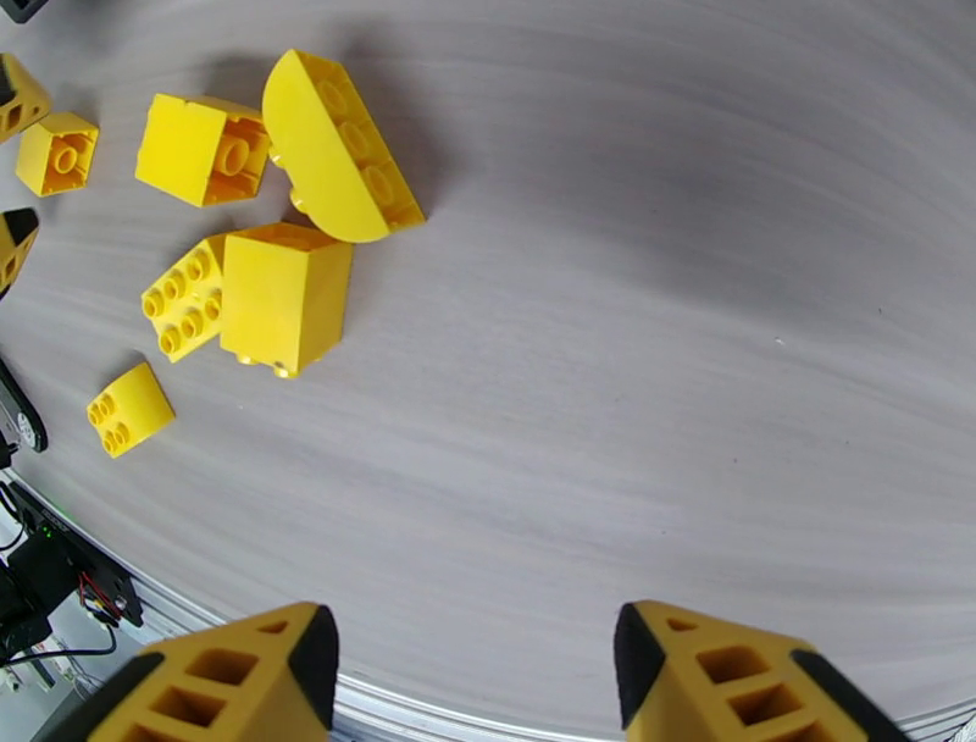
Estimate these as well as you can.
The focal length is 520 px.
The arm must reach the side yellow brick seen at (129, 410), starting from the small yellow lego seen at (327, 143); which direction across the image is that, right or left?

Left

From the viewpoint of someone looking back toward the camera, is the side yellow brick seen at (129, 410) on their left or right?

Right

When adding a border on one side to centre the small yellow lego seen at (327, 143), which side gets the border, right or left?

Left

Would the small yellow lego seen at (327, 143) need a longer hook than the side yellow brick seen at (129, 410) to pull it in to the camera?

No

